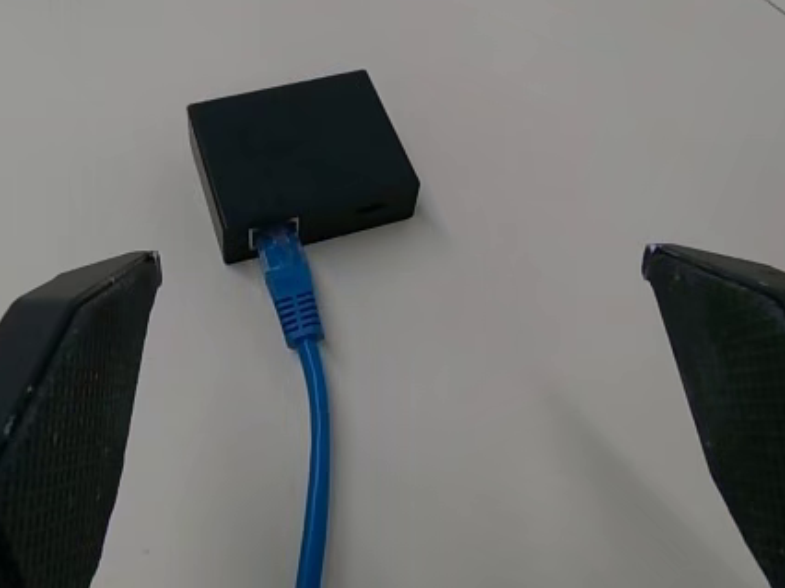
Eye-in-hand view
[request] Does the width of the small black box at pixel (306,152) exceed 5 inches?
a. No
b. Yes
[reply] a.
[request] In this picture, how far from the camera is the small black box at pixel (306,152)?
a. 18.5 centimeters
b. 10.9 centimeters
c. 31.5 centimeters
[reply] a.
